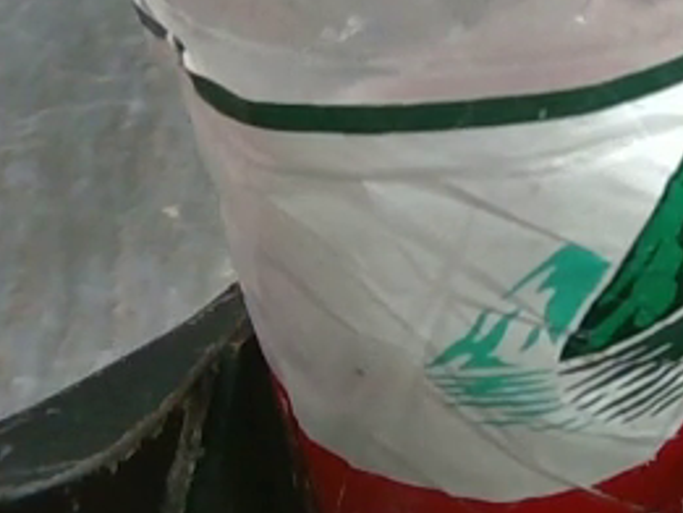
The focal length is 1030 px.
So is point [506, 333] further from the camera than 9.8 centimetres, would you say? Return a boolean.
false
Report the depth value at point [134, 427]. Report lengths in cm.
approximately 8.9 centimetres
How far would I have to move to get from point [438, 333] to point [6, 469] in a straight line in cm?
approximately 3.1 centimetres
Give the 3D distance separating point [134, 427] and point [294, 155]. Report lengths in cm.
approximately 3.1 centimetres
